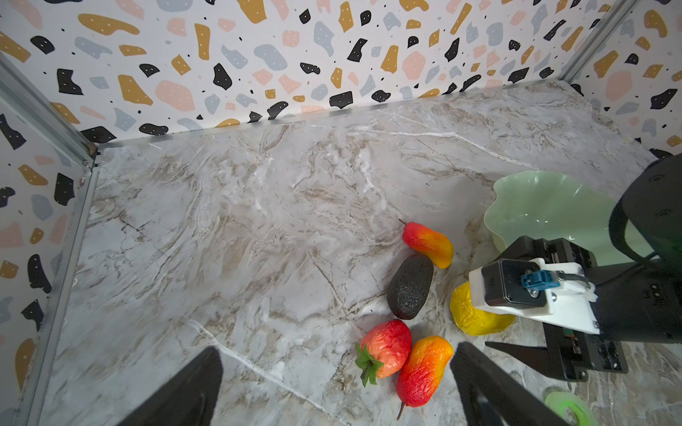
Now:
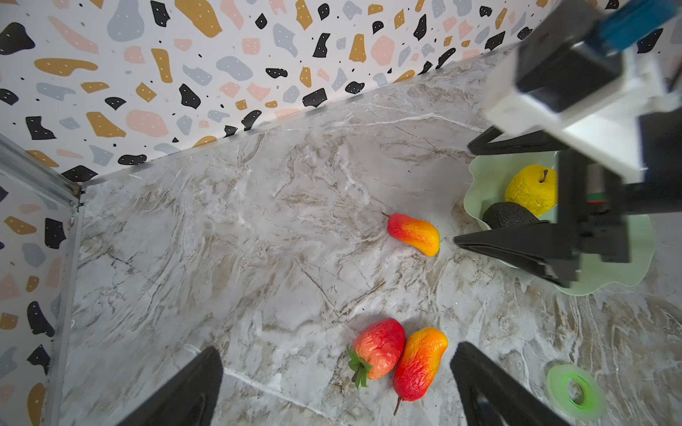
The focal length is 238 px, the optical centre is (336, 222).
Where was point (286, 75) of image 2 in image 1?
[318, 72]
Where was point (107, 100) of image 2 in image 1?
[141, 66]
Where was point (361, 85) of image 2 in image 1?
[387, 95]
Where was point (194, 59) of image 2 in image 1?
[234, 41]
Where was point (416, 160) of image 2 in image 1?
[435, 174]
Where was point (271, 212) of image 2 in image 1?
[289, 202]
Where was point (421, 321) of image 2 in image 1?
[427, 330]
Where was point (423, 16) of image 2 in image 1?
[456, 39]
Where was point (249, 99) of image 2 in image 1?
[279, 90]
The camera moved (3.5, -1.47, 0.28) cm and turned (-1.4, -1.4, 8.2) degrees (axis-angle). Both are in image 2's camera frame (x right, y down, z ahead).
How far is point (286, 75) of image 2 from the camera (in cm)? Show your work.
Same point in image 1: (318, 72)
Lens distortion: small, but non-square pixels can throw off triangulation
Depth by eye ≈ 48.1 cm
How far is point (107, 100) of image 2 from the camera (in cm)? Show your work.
Same point in image 1: (141, 66)
Lens distortion: small, but non-square pixels can throw off triangulation
Depth by eye ≈ 39.6 cm
